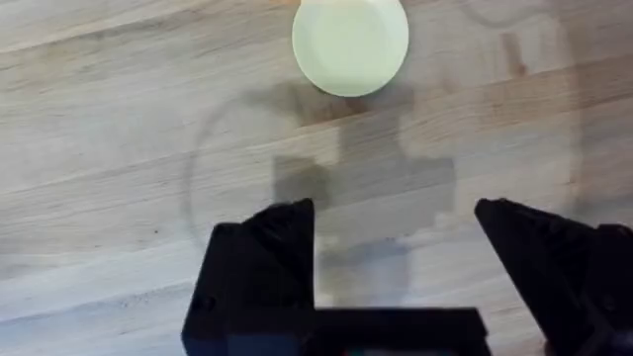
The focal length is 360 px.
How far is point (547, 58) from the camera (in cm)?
36.5
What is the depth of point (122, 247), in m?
0.394
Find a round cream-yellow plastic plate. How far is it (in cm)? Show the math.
Position in the image: (350, 33)
Edges: (294, 48), (406, 48)
Apparent size = 406 - 294 = 112 px
Real size: about 11.2 cm
Distance = focal length * real size / apparent size = 360 * 11.2 / 112 = 36.0 cm
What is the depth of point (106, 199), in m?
0.386
